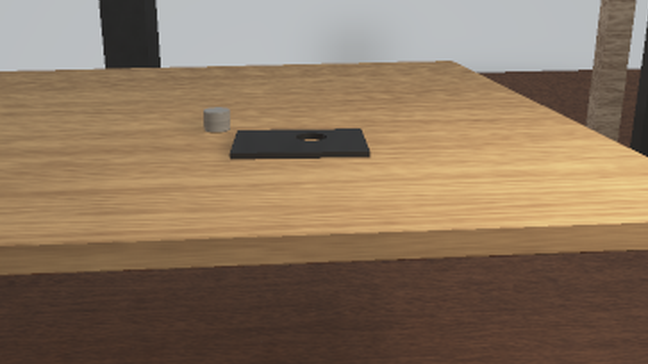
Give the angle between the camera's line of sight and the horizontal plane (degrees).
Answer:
about 18°
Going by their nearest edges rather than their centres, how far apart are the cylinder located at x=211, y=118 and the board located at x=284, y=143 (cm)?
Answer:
about 3cm
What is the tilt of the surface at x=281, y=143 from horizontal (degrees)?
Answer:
about 1°
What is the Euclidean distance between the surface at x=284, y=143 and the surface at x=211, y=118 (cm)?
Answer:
about 14cm
